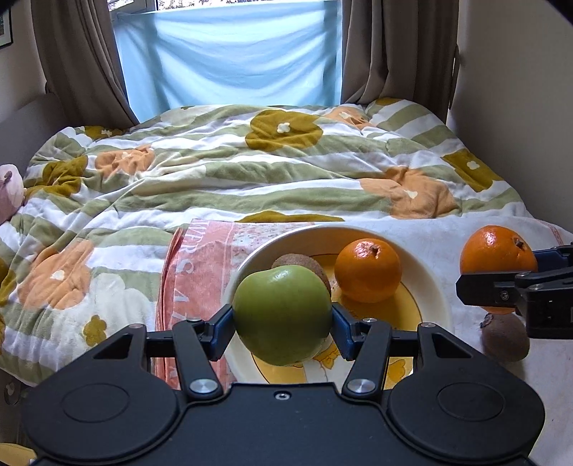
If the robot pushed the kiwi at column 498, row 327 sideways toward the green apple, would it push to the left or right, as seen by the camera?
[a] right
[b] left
[b] left
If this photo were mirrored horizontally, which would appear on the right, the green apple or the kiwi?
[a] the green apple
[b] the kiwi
[a] the green apple
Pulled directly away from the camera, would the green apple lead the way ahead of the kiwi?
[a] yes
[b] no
[b] no
